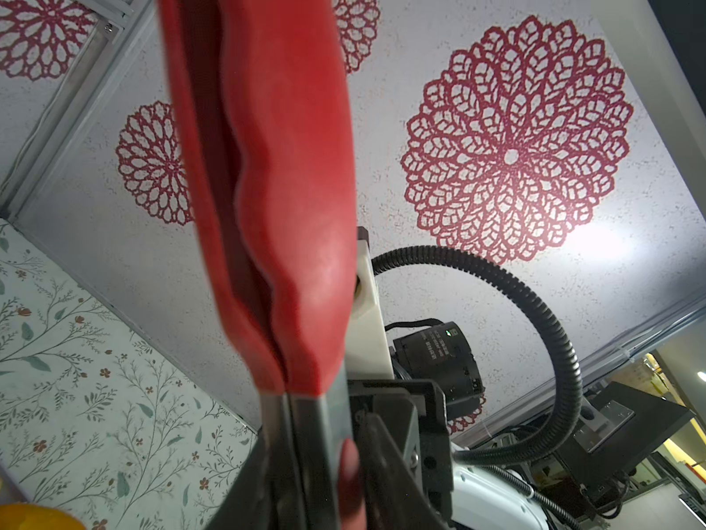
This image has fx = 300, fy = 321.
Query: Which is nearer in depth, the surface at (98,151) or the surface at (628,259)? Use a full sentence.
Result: Of the surface at (98,151) and the surface at (628,259), the one in front from the camera's view is the surface at (98,151).
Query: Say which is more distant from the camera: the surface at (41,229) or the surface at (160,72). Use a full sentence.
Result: Ranking the surface at (41,229) and the surface at (160,72) by depth, the farther comes out as the surface at (41,229).
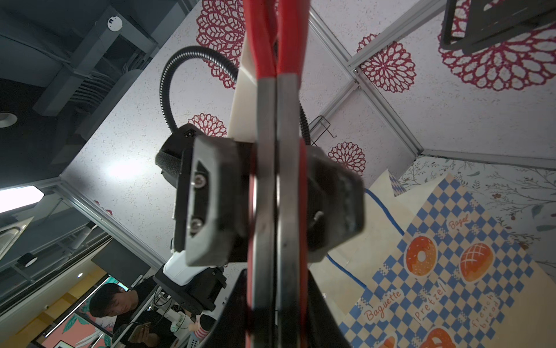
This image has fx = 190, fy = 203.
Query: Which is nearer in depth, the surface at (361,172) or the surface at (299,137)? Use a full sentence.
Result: Of the surface at (361,172) and the surface at (299,137), the one in front from the camera's view is the surface at (299,137).
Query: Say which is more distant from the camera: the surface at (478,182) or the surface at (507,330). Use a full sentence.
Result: Ranking the surface at (478,182) and the surface at (507,330) by depth, the farther comes out as the surface at (478,182).
